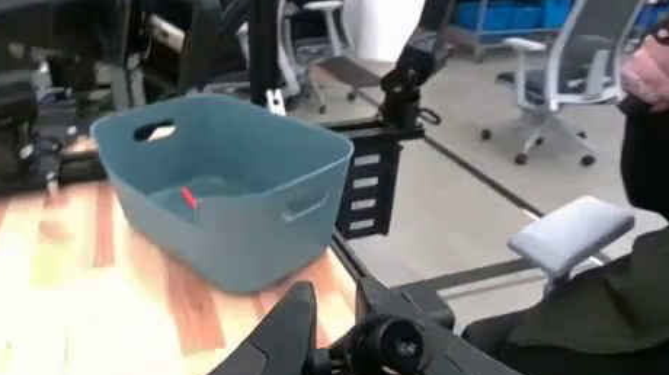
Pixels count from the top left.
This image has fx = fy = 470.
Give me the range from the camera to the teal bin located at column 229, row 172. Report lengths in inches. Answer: ~25.4 in.
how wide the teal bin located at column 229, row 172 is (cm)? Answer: ~28.1 cm.
